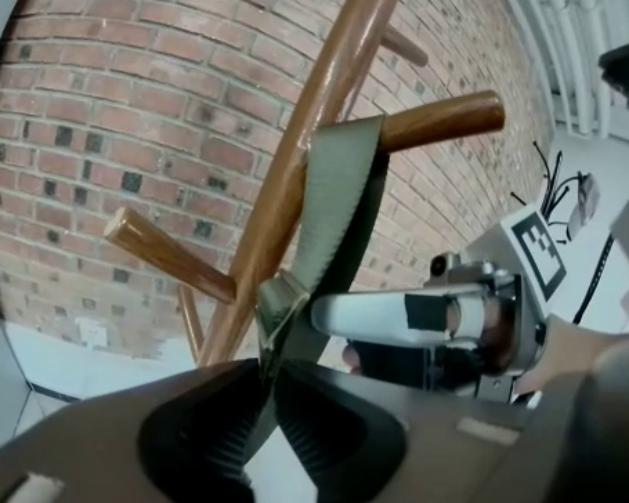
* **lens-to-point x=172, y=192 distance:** 35.6 centimetres
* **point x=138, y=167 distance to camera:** 30.4 centimetres
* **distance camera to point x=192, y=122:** 32.1 centimetres
